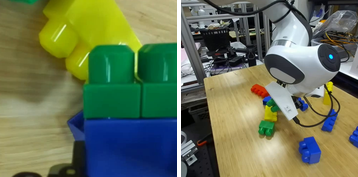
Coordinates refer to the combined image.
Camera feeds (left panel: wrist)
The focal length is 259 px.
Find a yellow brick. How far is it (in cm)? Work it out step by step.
Pixel: (99, 21)
Edges: (49, 53), (119, 9)
Apparent span = √((119 − 49)² + (53 − 9)²) = 83 px
True span ≈ 6.2 cm
Depth = focal length × true span ÷ apparent span = 259 × 6.2 ÷ 83 = 19.3 cm
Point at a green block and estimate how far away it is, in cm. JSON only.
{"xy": [169, 99], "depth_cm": 14.2}
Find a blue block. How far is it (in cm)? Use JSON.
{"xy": [141, 149], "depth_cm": 14.9}
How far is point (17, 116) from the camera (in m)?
0.216
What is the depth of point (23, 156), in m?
0.237
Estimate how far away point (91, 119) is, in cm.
14.8
